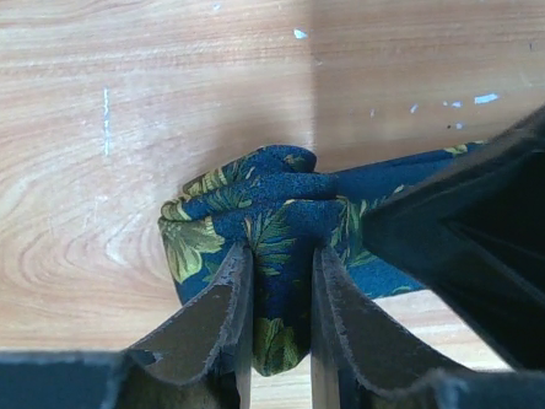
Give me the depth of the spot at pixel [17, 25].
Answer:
17.0 cm
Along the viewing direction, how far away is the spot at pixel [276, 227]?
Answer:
13.2 cm
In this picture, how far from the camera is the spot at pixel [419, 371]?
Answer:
7.0 cm
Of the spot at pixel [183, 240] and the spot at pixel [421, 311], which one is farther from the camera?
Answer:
the spot at pixel [421, 311]
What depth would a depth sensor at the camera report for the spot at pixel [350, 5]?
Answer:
17.5 cm
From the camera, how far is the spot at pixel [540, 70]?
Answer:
18.4 cm
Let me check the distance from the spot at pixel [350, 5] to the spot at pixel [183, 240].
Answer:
9.5 cm
